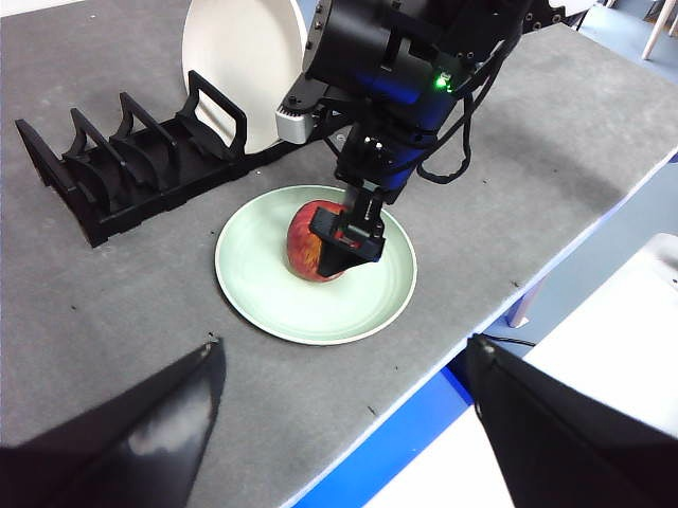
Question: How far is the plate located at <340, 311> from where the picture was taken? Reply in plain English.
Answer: Its depth is about 46.6 cm.

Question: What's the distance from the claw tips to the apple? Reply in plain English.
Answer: The apple is 31.4 cm away.

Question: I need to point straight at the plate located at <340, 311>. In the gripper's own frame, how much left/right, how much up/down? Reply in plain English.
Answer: You'd move 0.6 cm to the left and 14.3 cm down.

